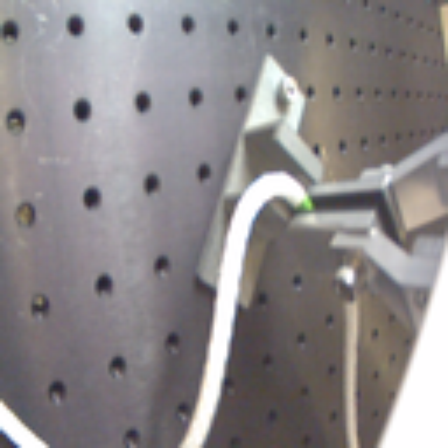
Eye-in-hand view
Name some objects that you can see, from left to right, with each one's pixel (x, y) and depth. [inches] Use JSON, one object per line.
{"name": "perforated metal panel", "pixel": [120, 124], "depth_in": 5.2}
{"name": "gray metal bracket", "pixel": [267, 141], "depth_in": 6.0}

